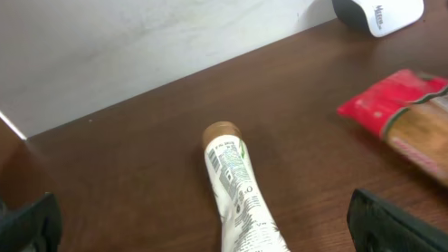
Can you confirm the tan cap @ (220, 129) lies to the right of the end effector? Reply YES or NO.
YES
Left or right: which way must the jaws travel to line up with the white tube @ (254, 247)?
right
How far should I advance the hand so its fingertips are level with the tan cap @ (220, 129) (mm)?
216 millimeters
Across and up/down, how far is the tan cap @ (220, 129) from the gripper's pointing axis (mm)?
right: 15 millimeters, down: 100 millimeters
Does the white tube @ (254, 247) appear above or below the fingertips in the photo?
below
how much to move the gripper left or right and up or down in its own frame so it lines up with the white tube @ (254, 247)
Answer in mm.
right: 36 millimeters, down: 116 millimeters
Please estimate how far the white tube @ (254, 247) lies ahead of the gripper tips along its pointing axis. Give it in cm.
7.6 centimeters
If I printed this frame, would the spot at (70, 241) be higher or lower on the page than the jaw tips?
lower
